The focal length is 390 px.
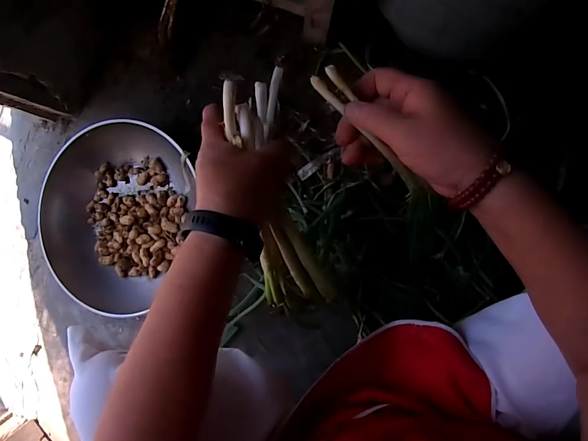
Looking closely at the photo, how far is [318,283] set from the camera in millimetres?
358

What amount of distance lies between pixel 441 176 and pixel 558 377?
0.766ft

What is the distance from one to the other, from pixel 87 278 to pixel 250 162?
47.0 cm

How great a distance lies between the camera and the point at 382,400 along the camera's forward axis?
401 mm

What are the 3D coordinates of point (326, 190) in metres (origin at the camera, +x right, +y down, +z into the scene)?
(0.051, -0.048, 0.624)

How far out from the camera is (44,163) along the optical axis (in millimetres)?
668

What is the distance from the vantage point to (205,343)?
0.284 meters

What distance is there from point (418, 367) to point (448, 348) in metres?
0.047

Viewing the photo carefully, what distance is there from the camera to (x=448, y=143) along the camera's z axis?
24.4 centimetres

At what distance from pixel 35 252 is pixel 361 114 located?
69.8 cm

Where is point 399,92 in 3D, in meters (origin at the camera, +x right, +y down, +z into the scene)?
(0.075, -0.096, 0.274)

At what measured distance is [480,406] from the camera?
0.333m

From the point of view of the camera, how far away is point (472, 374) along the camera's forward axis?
1.165 ft

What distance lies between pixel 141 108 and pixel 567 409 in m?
0.752

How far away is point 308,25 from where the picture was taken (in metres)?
0.563

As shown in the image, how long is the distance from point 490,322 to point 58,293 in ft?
2.419

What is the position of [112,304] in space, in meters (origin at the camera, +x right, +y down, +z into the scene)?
(-0.313, 0.133, 0.611)

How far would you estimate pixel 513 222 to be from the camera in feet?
0.799
